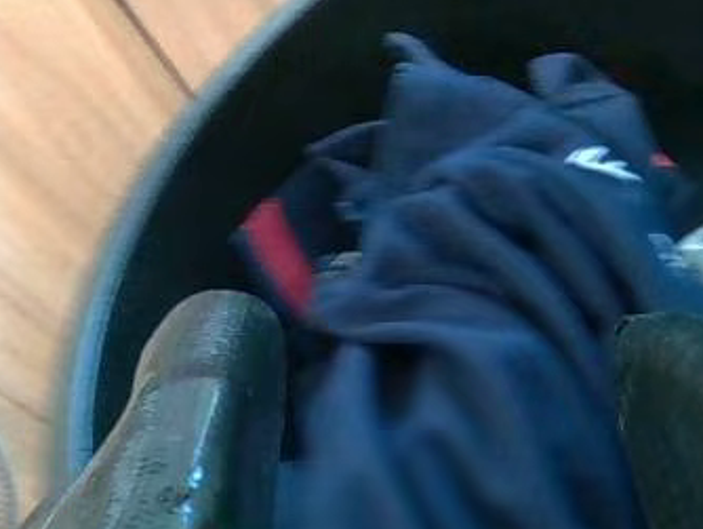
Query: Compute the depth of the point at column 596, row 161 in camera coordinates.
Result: 19.2 cm.
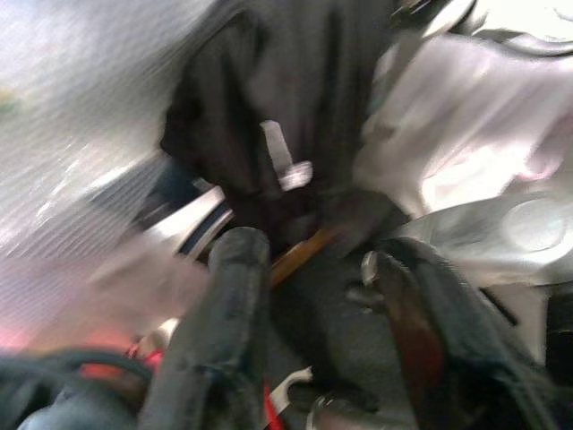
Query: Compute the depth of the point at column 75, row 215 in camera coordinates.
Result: 26.5 cm.
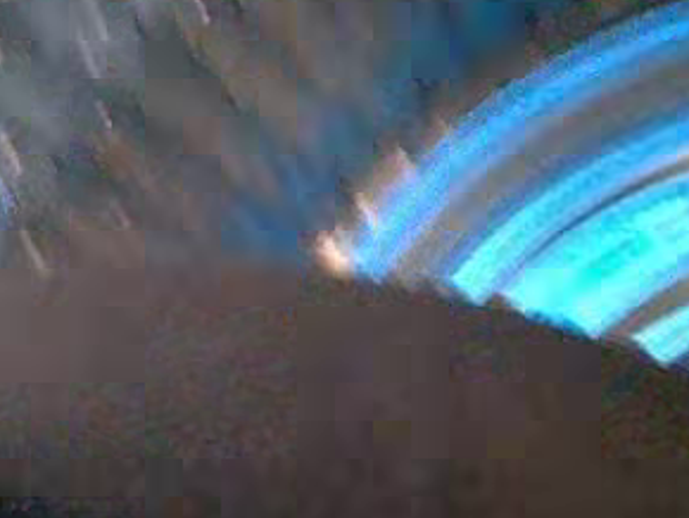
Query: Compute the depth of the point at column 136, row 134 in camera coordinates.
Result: 38.3 cm.
